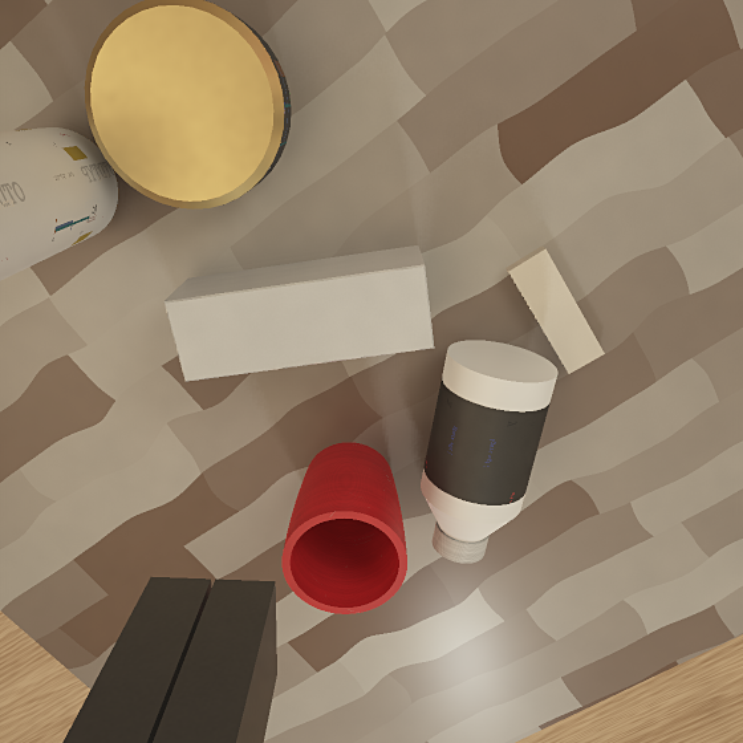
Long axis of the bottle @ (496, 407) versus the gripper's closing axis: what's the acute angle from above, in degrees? 83°
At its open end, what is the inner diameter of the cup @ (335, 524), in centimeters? 5.2 centimetres
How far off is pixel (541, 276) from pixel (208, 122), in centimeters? 17.4 centimetres
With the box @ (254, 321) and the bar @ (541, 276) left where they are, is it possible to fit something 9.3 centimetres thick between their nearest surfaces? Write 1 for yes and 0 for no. 0
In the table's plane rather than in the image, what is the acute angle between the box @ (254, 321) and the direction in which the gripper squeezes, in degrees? 10°
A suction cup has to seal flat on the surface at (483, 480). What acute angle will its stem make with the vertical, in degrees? 5°
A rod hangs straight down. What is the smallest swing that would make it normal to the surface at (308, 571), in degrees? 89°
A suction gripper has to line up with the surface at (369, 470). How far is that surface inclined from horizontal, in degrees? 86°
